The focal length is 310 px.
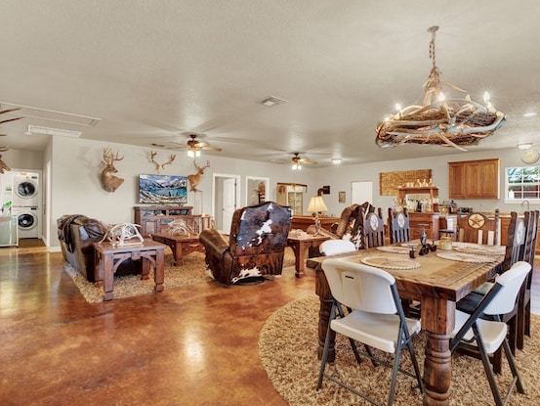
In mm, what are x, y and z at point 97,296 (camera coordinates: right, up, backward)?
(-1971, -1069, -3556)

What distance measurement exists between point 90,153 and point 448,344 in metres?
7.55

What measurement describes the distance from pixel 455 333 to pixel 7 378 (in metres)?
2.73

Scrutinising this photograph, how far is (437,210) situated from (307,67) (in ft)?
21.0

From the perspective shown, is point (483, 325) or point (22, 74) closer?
point (483, 325)

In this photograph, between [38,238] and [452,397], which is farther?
[38,238]

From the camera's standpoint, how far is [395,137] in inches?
115

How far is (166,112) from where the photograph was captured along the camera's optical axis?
4747mm

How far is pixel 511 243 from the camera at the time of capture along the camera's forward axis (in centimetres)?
212

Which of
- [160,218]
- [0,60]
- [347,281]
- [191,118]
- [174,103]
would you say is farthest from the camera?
[160,218]

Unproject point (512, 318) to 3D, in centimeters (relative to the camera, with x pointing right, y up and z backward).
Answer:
(170, -81, -217)

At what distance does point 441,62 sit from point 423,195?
659 centimetres

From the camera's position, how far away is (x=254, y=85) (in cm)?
360

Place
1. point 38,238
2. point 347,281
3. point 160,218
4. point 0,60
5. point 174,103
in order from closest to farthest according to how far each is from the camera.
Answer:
1. point 347,281
2. point 0,60
3. point 174,103
4. point 160,218
5. point 38,238

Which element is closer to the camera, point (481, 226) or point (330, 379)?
point (330, 379)

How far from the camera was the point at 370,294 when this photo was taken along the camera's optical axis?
5.24ft

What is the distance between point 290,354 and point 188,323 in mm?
1080

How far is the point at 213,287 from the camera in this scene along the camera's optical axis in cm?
402

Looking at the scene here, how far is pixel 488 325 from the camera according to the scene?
181 cm

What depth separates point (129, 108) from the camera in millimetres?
4528

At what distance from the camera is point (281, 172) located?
10836mm

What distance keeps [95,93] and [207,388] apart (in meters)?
3.70

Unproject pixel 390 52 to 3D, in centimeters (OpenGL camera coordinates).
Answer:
(106, 133, -274)
